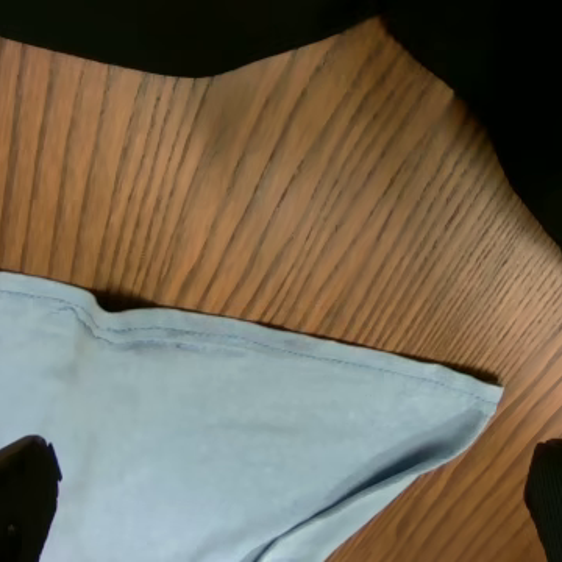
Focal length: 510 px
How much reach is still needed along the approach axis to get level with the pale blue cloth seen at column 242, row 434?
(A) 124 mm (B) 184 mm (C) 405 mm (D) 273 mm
A
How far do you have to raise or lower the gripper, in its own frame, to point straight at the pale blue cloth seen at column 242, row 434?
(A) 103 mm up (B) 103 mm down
B
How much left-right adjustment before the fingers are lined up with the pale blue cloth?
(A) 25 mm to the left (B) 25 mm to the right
A
